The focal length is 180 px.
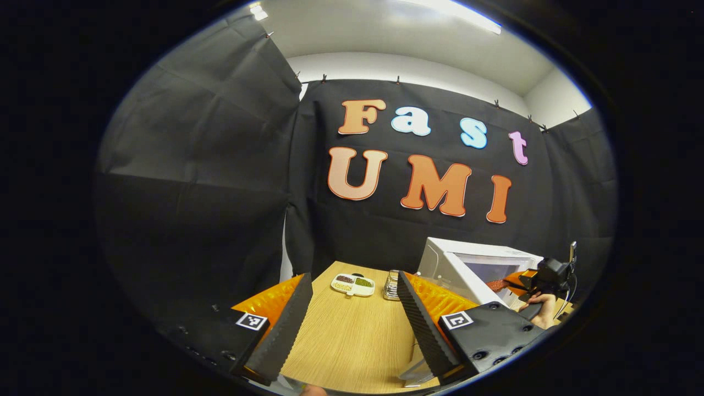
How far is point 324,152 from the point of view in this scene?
0.999 meters

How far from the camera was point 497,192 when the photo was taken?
769 mm

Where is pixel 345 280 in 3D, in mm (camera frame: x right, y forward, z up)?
(-23, 610, -341)

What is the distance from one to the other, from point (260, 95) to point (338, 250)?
3.451 feet

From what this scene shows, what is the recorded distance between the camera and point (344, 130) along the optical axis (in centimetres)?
96.8

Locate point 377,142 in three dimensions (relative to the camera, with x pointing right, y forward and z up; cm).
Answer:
(14.4, 92.3, 37.7)

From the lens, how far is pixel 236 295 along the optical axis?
1.883 ft

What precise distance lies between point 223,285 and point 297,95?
1.356 m

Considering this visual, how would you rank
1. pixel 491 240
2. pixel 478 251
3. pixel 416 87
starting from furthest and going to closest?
pixel 416 87
pixel 491 240
pixel 478 251

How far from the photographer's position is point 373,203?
2.981ft

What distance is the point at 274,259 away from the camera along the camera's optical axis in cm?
88.3

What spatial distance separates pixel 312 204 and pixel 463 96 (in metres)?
1.359

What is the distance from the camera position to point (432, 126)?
2.851ft

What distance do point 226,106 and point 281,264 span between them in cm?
102.2

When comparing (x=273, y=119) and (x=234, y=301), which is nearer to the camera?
(x=234, y=301)

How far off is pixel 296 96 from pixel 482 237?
5.161 feet

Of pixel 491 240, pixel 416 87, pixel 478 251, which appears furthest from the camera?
pixel 416 87

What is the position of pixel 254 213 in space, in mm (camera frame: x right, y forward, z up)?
(-449, 730, -60)

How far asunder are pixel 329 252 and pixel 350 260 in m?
0.142

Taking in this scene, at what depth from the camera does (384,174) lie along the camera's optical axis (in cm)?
89.8

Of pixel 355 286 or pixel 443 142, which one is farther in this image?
pixel 443 142

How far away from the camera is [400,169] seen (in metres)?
0.881

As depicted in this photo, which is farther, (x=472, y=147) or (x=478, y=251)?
(x=472, y=147)
